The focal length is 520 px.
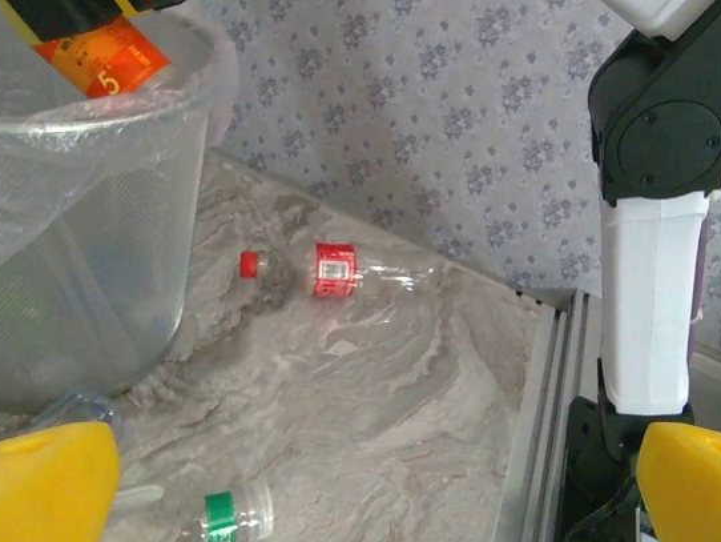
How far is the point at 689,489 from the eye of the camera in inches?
3.08

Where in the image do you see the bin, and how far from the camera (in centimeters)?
[59, 269], 34.0 centimeters

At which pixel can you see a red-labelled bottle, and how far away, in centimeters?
(337, 269), 58.3 centimeters

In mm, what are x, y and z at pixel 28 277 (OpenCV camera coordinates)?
(-211, 4, 333)

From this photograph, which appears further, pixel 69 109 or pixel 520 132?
pixel 520 132

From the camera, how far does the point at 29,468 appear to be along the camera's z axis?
0.074m

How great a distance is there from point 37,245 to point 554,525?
47.5 centimetres

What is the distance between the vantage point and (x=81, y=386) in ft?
1.412

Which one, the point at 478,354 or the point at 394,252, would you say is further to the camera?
the point at 394,252

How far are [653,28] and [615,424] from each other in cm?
29.7

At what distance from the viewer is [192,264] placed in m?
0.610

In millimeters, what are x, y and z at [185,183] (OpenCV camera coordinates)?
(-124, -62, 370)

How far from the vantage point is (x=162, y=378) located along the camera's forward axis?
0.490m

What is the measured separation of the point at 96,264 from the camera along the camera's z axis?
35.5cm

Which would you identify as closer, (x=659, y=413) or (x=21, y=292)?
(x=21, y=292)

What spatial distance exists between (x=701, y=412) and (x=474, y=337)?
11.60 inches

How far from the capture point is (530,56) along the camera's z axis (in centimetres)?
62.3

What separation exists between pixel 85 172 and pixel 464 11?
51.0 cm

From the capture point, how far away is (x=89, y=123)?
27.5 centimetres
